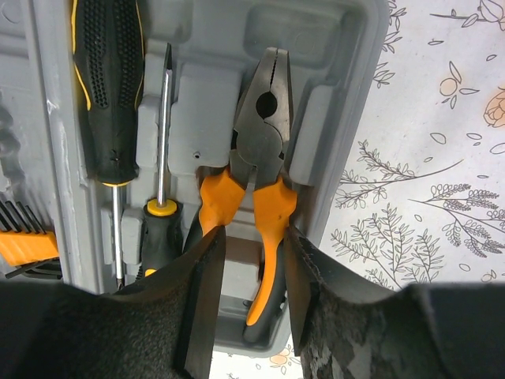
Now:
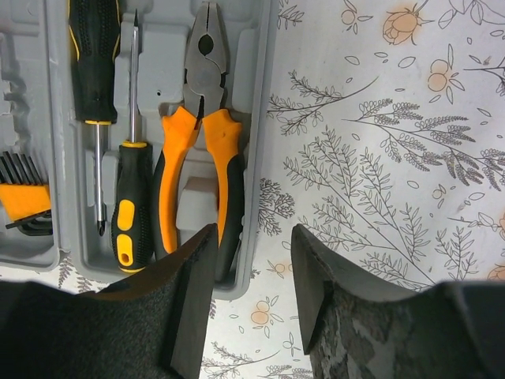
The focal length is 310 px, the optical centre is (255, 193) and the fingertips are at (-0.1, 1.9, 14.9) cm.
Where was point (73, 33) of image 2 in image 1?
[81, 76]
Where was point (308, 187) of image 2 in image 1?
[353, 259]
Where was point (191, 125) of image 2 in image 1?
[237, 198]
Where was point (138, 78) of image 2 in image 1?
[170, 134]
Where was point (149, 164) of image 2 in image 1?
[179, 227]
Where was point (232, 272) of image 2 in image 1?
[267, 332]
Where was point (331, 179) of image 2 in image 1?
[380, 254]
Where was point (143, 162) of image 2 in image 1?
[173, 228]
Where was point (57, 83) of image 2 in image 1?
[60, 132]
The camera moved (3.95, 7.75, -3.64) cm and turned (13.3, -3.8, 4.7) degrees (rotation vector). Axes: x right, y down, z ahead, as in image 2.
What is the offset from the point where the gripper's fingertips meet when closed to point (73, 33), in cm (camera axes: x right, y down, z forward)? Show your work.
Match in image 1: (81, 76)
Lens distortion: small
Without the rotation = (81, 76) rotated by (-13.3, 3.8, -4.7) degrees = (110, 168)
Shift in y = 168 − 33 = 135 px
Pixels from centre = 168 − 193 = -25 px
Depth = (focal length × move down − pixels from centre × move ahead) ÷ shift = (310 × 7.75 − (-25) × (-3.64)) ÷ 135 = (2402.5 − 91) ÷ 135 = 2311.5 ÷ 135 = 17.1 cm
Right of the camera ≈ -10.2 cm
Down from the camera ≈ -8.9 cm
Offset = (right, down, depth) − fingertips = (-10.2, -8.9, 17.1) − (-0.1, 1.9, 14.9) = (-10.1, -10.8, 2.2) cm
Between the fingers? no
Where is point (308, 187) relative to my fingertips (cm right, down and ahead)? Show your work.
Match in image 1: (353, 259)
Lens distortion: small
Without the rotation = (353, 259) rotated by (-13.3, 3.8, -4.7) degrees = (394, 332)
Shift in y = 332 − 187 = 145 px
Pixels from centre = 332 − 193 = 139 px
Depth = (focal length × move down − pixels from centre × move ahead) ÷ shift = (310 × 7.75 − 139 × (-3.64)) ÷ 145 = (2402.5 − (-505.96)) ÷ 145 = 2908.46 ÷ 145 = 20.1 cm
Right of the camera = (x − centre x) × depth ÷ focal length = (308 − 255) × 20.1 ÷ 310 = 3.4 cm
Down from the camera = (y − centre y) × depth ÷ focal length = (187 − 193) × 20.1 ÷ 310 = -0.4 cm
Offset = (right, down, depth) − fingertips = (3.4, -0.4, 20.1) − (-0.1, 1.9, 14.9) = (3.5, -2.3, 5.2) cm
Between the fingers? no
